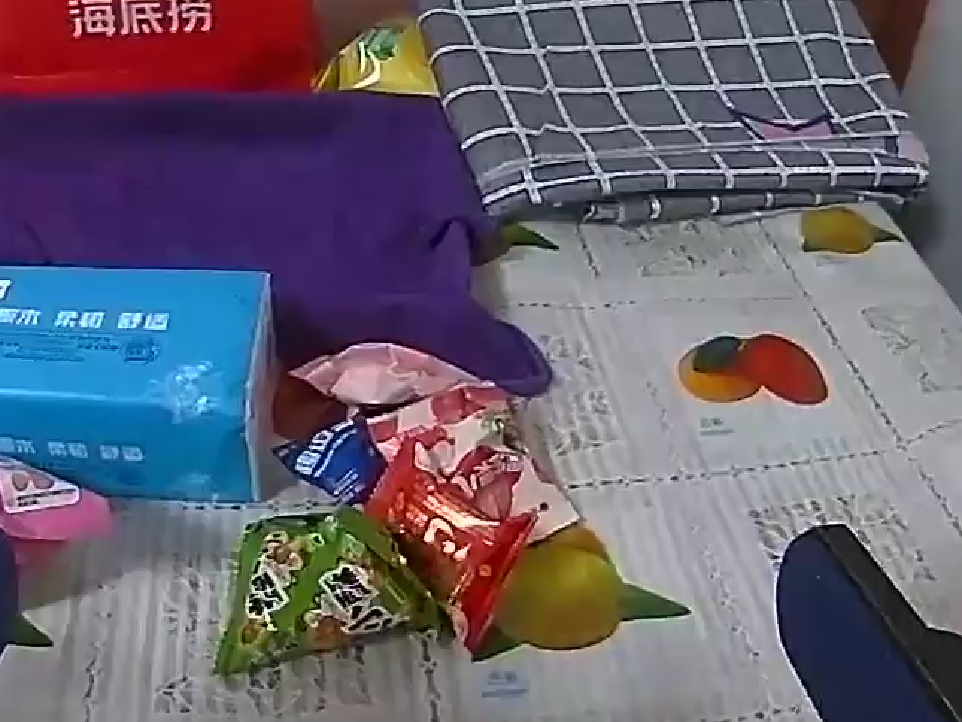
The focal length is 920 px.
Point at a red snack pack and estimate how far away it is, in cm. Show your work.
Location: (458, 546)
Opposite edges: (366, 502), (504, 583)
Apparent span = sqrt((504 - 366)^2 + (583 - 502)^2) = 160 px
True span ≈ 6.0 cm
Distance from the camera = focal length * true span / apparent span = 920 * 6.0 / 160 = 34.5 cm
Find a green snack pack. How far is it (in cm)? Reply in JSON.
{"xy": [325, 581], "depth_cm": 30.0}
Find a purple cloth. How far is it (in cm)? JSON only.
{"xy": [351, 197], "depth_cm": 54.6}
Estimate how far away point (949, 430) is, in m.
0.401
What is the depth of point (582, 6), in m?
0.627
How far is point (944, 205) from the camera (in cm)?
66.7
